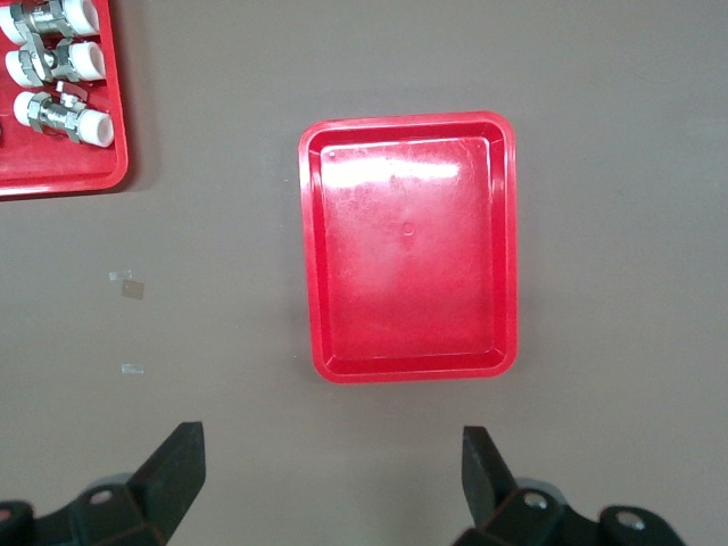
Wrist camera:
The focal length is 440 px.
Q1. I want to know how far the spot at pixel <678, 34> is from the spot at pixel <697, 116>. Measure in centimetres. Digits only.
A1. 10

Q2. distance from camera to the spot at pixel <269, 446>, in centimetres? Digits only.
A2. 62

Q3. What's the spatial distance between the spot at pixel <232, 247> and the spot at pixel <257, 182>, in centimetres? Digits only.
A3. 9

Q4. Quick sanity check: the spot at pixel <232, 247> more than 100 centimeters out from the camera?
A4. no

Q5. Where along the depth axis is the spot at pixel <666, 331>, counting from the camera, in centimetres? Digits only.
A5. 58

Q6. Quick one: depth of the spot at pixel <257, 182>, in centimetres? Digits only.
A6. 57

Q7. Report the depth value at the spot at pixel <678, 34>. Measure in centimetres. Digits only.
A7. 53

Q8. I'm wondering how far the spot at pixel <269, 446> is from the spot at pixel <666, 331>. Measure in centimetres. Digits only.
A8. 56

